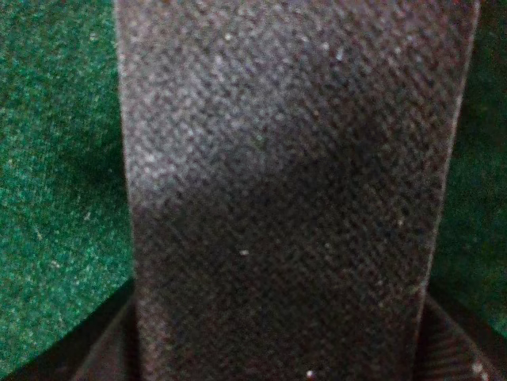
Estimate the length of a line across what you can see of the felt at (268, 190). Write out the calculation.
Actual size ≈ 5.4 cm
Edge pixels: (127, 190), (444, 190)
Apparent size = 444 - 127 = 317 px
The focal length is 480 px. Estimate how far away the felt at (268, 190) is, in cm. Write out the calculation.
Depth = focal length · actual size / apparent size = 480 · 5.4 / 317 = 8.2 cm
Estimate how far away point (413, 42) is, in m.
0.076
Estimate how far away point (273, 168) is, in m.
0.082
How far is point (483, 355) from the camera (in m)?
0.076
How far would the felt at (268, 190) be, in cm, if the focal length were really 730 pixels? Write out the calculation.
Depth = focal length · actual size / apparent size = 730 · 5.4 / 317 = 12.4 cm
